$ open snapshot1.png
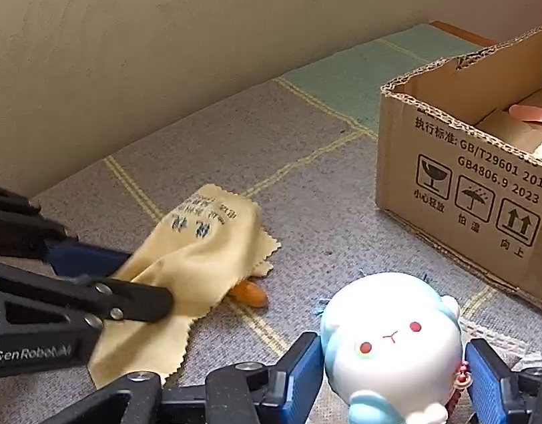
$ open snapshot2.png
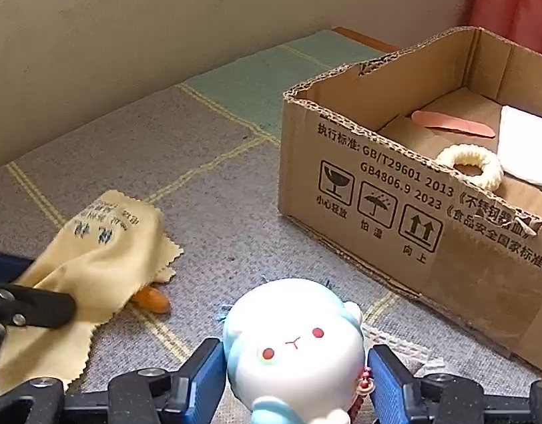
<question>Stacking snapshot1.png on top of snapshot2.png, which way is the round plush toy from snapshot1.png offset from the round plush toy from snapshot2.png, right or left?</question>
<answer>right</answer>
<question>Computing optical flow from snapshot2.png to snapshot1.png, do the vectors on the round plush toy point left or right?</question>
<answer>right</answer>
